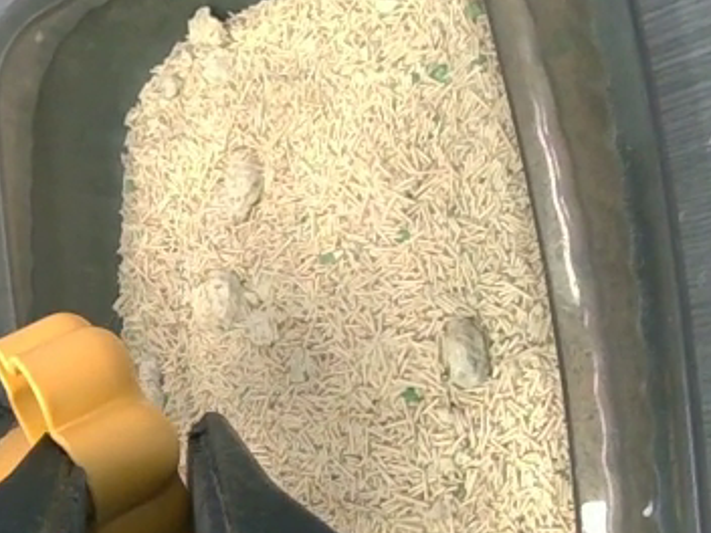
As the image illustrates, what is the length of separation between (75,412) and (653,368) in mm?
195

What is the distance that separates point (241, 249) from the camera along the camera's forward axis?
0.39 m

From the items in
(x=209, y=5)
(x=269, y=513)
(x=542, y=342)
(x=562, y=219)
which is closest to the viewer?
(x=269, y=513)

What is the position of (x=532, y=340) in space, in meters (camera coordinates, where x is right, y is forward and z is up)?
(0.062, 0.339, -0.027)

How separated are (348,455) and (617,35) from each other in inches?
7.04

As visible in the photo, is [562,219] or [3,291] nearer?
[562,219]

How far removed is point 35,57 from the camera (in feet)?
1.19

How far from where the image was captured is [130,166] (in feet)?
1.41

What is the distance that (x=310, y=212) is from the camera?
0.38 meters

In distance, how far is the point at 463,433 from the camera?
343 mm

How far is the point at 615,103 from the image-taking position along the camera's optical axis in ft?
0.94

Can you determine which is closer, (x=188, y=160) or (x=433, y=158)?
(x=433, y=158)

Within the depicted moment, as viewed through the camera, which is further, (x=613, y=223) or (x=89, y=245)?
(x=89, y=245)

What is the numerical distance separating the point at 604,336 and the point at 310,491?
153 millimetres

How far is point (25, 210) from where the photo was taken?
14.29 inches

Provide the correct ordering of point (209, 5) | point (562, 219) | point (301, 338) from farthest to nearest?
point (209, 5) → point (301, 338) → point (562, 219)

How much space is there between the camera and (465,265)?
348 mm

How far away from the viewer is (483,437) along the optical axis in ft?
1.12

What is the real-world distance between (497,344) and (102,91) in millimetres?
222

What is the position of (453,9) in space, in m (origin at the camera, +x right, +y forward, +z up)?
(0.036, 0.366, 0.101)

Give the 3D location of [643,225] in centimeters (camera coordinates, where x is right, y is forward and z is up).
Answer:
(8.2, 28.3, 1.2)

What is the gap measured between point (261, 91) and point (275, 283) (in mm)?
86

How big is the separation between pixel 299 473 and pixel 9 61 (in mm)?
208
